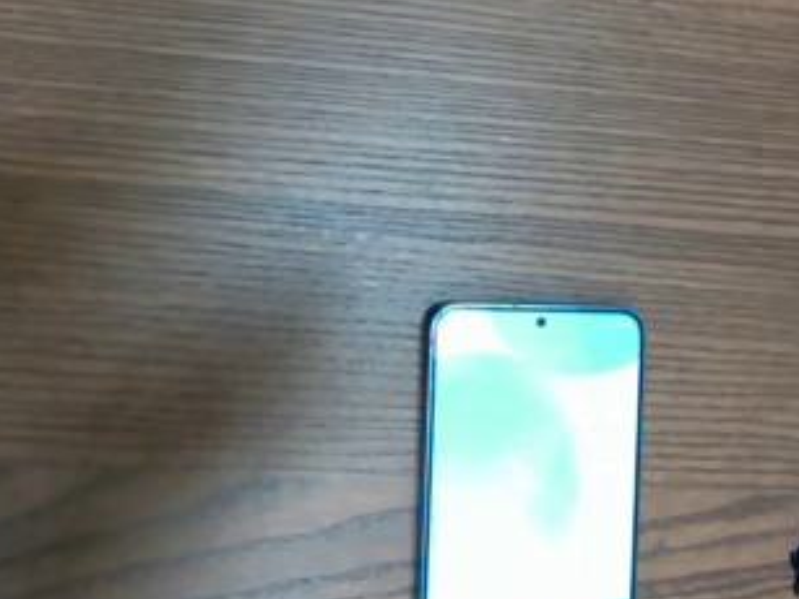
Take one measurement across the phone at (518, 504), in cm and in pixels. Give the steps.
Actual span ≈ 7.3 cm
Endpoints: (425, 501), (635, 508)
Span in the image = √((635 − 425)² + (508 − 501)²) = 210 px
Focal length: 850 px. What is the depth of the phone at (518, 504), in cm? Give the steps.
Distance from the camera = focal length × actual span / span in the image = 850 × 7.3 / 210 = 29.5 cm
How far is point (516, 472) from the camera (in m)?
0.279
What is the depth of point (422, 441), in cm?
28.4
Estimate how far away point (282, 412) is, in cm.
27.6
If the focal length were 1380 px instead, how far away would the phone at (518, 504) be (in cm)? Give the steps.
Distance from the camera = focal length × actual span / span in the image = 1380 × 7.3 / 210 = 48.0 cm
